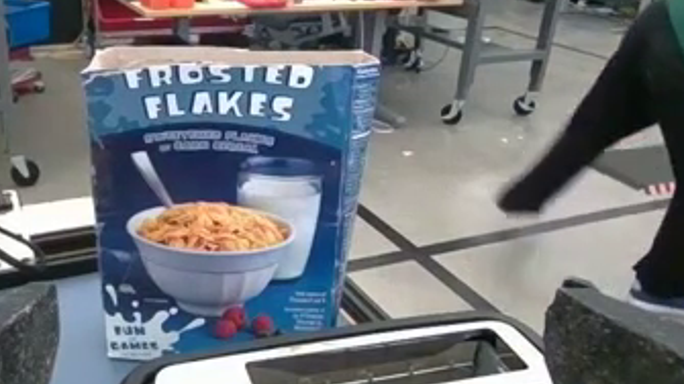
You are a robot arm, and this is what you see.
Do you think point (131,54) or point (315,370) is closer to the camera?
point (315,370)
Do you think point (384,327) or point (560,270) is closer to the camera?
point (384,327)
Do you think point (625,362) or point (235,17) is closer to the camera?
point (625,362)
